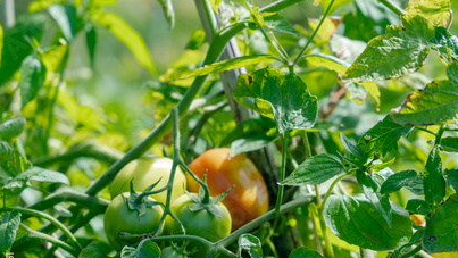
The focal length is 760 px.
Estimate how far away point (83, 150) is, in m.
0.710
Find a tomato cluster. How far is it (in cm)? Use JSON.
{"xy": [183, 204], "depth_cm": 54.8}
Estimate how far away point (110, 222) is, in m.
0.525
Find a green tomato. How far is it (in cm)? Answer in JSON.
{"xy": [149, 177], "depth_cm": 59.7}
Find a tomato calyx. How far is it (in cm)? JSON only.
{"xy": [207, 200], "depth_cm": 53.7}
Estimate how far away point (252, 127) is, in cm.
65.1
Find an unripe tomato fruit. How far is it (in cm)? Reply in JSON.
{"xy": [235, 177], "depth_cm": 63.3}
